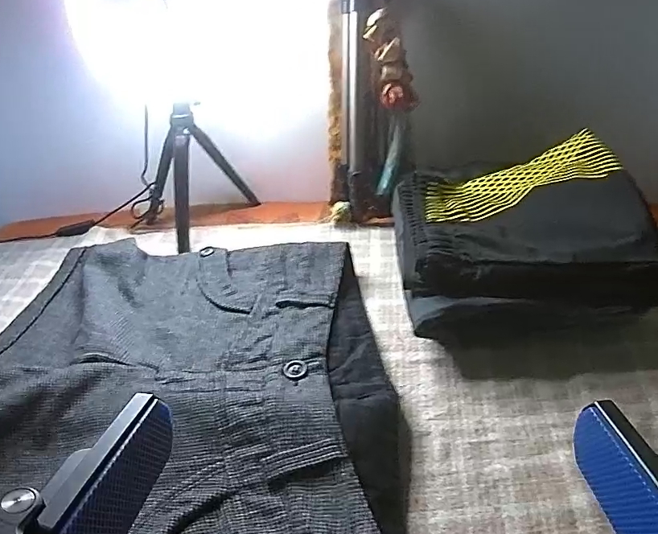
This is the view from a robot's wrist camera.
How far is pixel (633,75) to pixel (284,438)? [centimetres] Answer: 62.6 cm
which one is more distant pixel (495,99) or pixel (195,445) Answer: pixel (495,99)
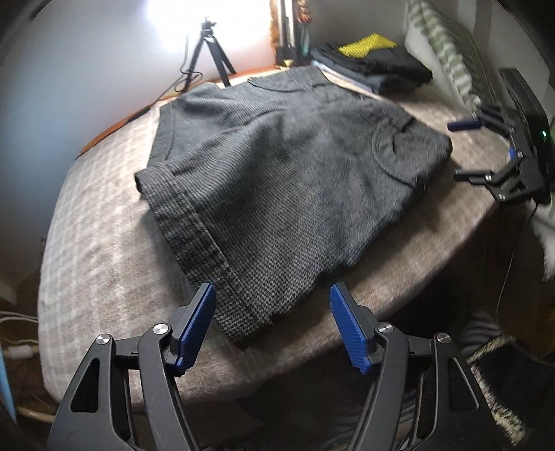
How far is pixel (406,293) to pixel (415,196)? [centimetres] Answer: 9.5 cm
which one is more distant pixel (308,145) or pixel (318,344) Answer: pixel (308,145)
